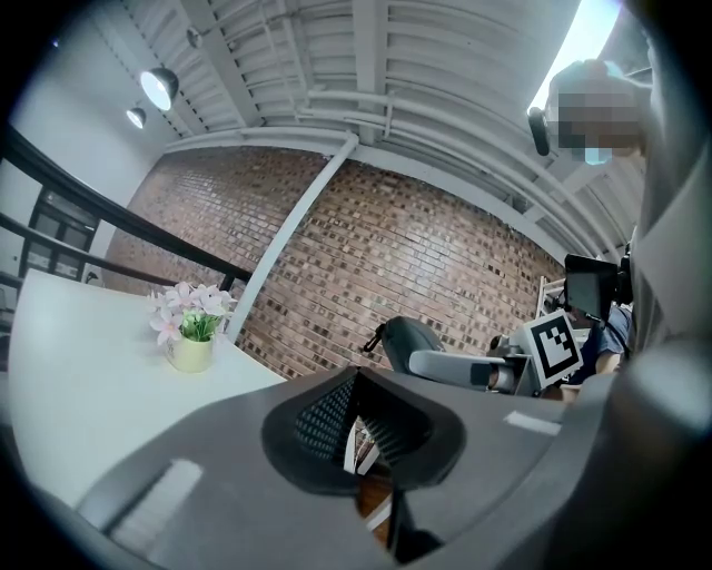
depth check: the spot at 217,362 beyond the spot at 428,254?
No.
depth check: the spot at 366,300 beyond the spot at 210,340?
Yes.
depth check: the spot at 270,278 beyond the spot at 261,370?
Yes.
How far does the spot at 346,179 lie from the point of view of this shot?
138.2 cm.
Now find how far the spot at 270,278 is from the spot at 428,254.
121.3 cm.
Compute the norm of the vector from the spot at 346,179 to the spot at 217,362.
158.0 cm.
